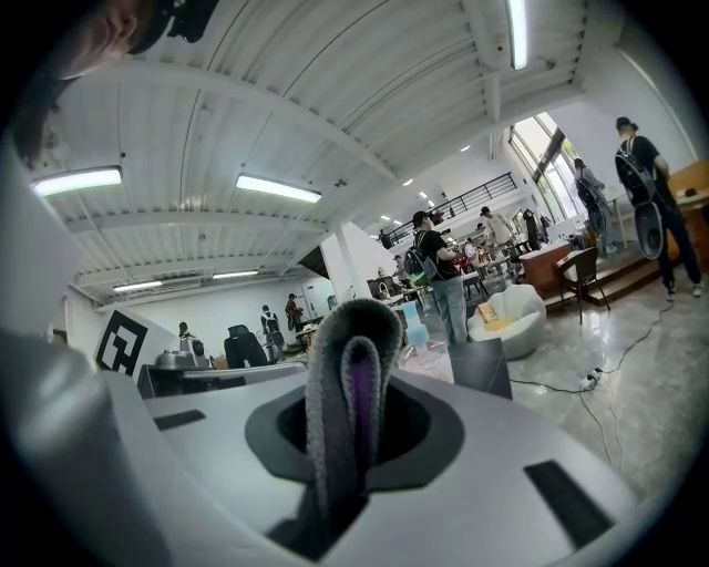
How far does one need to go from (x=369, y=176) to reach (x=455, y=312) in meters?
2.589

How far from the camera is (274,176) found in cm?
195.7

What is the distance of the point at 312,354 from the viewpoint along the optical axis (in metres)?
0.076

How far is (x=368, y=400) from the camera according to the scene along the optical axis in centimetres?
7.2

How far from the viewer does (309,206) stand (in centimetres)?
298.7

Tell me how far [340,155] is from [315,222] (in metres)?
1.792

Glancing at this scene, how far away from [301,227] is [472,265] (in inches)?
132.63

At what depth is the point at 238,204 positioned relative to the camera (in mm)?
2165

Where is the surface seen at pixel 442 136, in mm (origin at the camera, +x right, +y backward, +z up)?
(1333, -1976, 2353)

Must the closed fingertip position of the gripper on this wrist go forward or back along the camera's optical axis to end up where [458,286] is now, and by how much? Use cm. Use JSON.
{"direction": "forward", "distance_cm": 147.5}

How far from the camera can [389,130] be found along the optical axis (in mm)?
1749

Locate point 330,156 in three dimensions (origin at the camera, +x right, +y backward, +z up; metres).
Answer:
(-0.388, -1.974, 1.773)

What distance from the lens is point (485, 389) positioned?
8.82 inches

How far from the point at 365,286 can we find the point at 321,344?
349.5 centimetres

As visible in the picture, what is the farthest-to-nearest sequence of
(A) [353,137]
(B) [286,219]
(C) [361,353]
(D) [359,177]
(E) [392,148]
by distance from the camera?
(B) [286,219], (D) [359,177], (E) [392,148], (A) [353,137], (C) [361,353]

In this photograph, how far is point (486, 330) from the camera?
4.631ft

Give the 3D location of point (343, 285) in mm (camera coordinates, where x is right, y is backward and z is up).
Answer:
(-387, -4390, -20)

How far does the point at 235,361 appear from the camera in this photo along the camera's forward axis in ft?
6.589

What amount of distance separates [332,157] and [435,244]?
1.837 meters

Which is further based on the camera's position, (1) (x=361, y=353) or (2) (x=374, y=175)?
(2) (x=374, y=175)

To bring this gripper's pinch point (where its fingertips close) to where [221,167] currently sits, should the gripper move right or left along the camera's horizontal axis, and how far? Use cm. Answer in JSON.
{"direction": "left", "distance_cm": 164.0}

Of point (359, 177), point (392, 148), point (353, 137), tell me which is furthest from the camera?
point (359, 177)

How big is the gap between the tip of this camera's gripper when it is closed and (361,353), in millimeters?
37

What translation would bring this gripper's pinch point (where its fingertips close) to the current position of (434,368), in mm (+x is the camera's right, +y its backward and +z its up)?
(105, -86, -56)

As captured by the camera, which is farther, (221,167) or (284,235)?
(284,235)

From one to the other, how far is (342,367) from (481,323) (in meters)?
2.024
